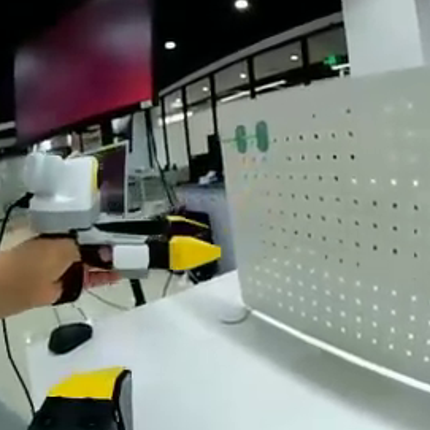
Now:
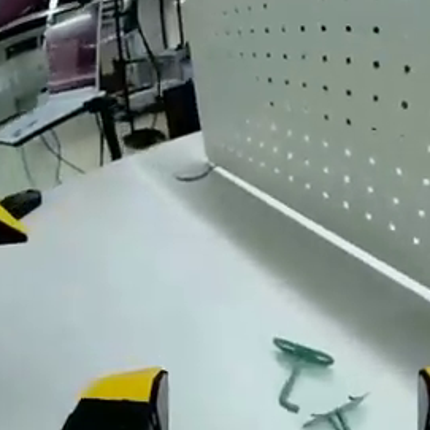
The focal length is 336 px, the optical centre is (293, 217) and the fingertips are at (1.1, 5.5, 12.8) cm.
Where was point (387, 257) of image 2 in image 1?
[411, 373]
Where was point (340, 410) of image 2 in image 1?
out of view
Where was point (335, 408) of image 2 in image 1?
out of view
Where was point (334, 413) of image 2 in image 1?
out of view
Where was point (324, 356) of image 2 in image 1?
out of view
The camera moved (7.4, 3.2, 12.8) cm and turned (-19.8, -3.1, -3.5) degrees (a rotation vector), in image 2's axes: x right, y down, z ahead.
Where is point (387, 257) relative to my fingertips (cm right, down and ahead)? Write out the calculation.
Match in image 1: (411, 373)
Lens distortion: too large to triangulate
Estimated depth ≈ 28.6 cm
Right of the camera ≈ 8.4 cm
Down from the camera ≈ 3.5 cm
Offset = (right, down, depth) - fingertips = (8.4, 3.5, 28.6) - (1.1, 5.5, 12.8) = (7.3, -2.0, 15.8) cm
Between the fingers? no
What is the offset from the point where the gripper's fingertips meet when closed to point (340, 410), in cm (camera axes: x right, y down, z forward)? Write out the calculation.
Match in image 1: out of view, so can't triangulate
Estimated depth ≈ 17.5 cm
Right of the camera ≈ 2.8 cm
Down from the camera ≈ 11.5 cm
Offset = (right, down, depth) - fingertips = (2.8, 11.5, 17.5) - (1.1, 5.5, 12.8) = (1.7, 6.0, 4.7) cm
Between the fingers? no
